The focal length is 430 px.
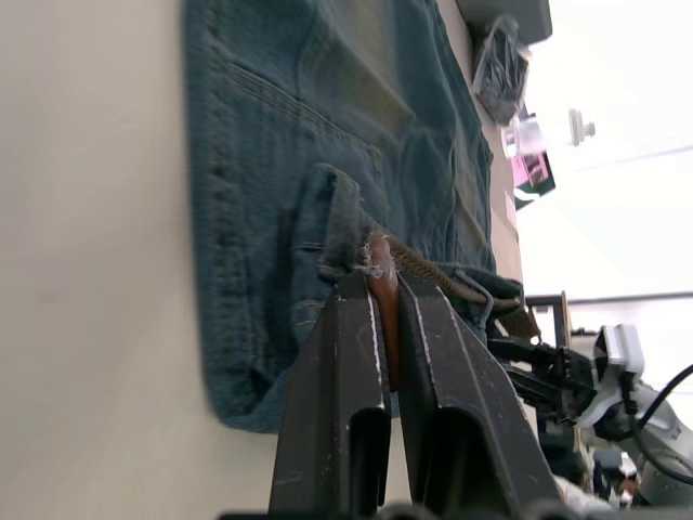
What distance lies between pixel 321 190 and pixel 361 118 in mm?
81

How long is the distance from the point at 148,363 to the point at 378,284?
0.260ft

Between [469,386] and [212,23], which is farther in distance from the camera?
[212,23]

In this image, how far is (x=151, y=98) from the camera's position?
0.449ft

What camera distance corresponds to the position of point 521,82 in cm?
69.7

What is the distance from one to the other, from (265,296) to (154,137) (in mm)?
70

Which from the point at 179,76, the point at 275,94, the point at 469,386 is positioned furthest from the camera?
the point at 275,94

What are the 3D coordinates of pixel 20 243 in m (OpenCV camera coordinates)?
(-0.075, -0.002, 0.100)

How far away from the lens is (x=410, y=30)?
14.07 inches

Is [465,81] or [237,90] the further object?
[465,81]

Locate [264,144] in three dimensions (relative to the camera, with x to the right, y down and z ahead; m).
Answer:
(-0.032, -0.046, 0.180)

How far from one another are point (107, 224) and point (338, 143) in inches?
5.63

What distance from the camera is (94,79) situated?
121 mm

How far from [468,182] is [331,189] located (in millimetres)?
341

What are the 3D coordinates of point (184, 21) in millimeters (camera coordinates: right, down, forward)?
(-56, -83, 153)

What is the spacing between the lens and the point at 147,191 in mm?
132

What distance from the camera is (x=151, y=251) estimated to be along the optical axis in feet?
0.427

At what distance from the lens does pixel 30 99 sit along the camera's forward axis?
0.347ft

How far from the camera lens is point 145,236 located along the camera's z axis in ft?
0.424

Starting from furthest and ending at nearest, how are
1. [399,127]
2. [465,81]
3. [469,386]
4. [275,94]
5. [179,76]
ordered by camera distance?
[465,81]
[399,127]
[275,94]
[179,76]
[469,386]

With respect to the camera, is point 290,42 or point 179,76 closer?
point 179,76

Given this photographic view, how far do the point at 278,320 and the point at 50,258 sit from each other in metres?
0.086

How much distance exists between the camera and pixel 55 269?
0.106m
